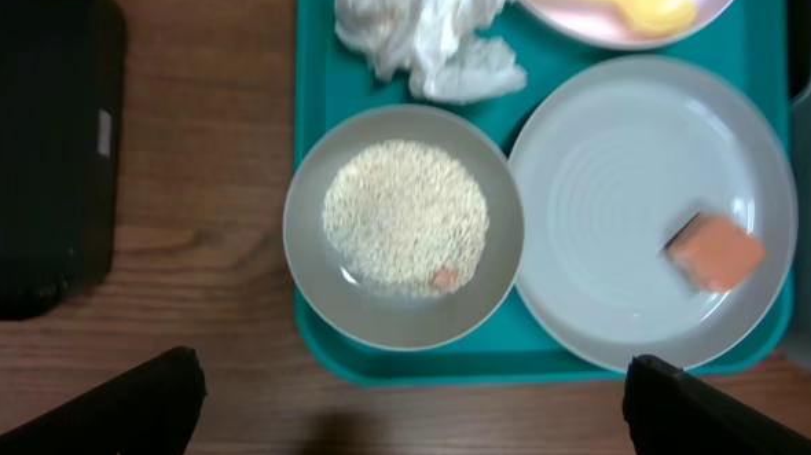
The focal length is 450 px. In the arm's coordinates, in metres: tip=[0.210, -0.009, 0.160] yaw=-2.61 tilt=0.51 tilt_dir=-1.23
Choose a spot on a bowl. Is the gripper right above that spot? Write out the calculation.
Bowl: at (393, 322)
Going straight down, the gripper lands at: (383, 283)
Error right in the picture ~ 0.005 m
Error up in the picture ~ -0.018 m
Picture right, in the arm's axes = (cos(yaw), sin(yaw)) = (cos(-2.61), sin(-2.61)) = (-0.862, -0.507)
Picture up, in the arm's axes = (-sin(yaw), cos(yaw)) = (0.507, -0.862)
Move = error right * picture right + error up * picture up = 0.005 * (-0.862, -0.507) + (-0.018) * (0.507, -0.862) = (-0.013, 0.013) m
Target = tip + move = (0.210, -0.009) + (-0.013, 0.013) = (0.197, 0.004) m
Distance to move = sqrt((-0.013)**2 + 0.013**2) = 0.018 m
Lined up (within 0.02 m)? 0.018 < 0.02, so yes
